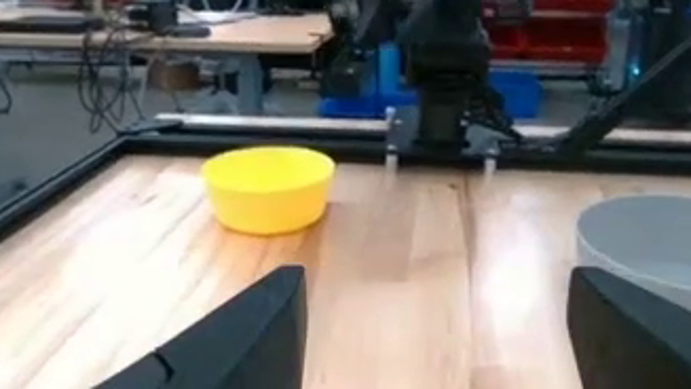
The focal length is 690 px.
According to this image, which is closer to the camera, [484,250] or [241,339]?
[241,339]

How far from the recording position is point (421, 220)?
2.116 feet

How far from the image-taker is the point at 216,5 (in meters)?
2.96

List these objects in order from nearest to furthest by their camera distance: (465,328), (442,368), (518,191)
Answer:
(442,368), (465,328), (518,191)

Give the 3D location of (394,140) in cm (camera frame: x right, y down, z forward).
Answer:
(5.7, -6.3, 79.5)

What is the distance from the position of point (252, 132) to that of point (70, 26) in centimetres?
198.1

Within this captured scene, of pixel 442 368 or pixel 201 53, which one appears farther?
pixel 201 53

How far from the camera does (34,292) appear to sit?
1.695ft

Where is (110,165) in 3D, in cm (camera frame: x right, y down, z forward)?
(-26.6, -3.3, 79.1)

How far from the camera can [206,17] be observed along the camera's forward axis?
275.9 cm

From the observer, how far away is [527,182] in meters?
0.74

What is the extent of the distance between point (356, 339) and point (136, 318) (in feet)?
0.51

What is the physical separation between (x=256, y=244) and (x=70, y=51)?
85.84 inches

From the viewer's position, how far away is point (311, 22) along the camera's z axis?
2.80 meters

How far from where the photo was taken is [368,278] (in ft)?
1.76

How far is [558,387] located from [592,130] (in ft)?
1.45

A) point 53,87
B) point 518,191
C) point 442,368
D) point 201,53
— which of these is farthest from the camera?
point 53,87

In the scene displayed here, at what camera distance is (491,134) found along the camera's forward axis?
81.6 cm

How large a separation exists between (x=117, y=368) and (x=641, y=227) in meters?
0.39

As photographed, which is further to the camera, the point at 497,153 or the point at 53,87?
the point at 53,87

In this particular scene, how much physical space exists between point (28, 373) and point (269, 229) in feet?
0.79

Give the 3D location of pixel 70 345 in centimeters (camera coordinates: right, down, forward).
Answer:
(-17.6, 9.7, 45.0)

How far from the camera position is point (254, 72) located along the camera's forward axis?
2.74m
